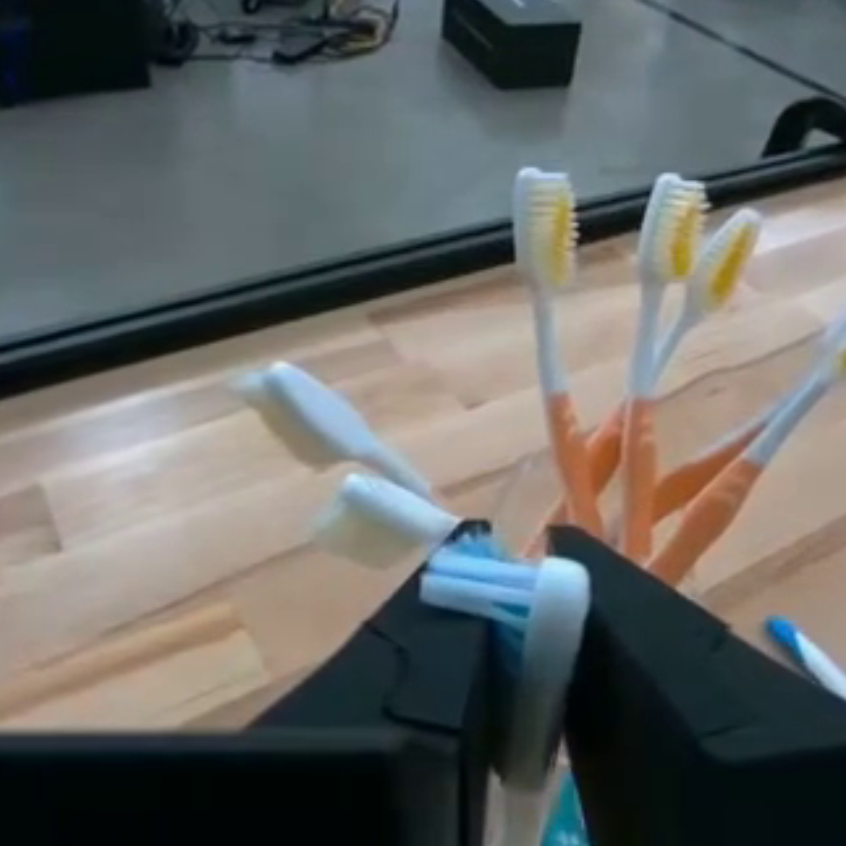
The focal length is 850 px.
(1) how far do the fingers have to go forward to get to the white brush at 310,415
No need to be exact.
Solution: about 7 centimeters
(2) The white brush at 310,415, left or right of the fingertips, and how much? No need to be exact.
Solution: left by 4 centimeters
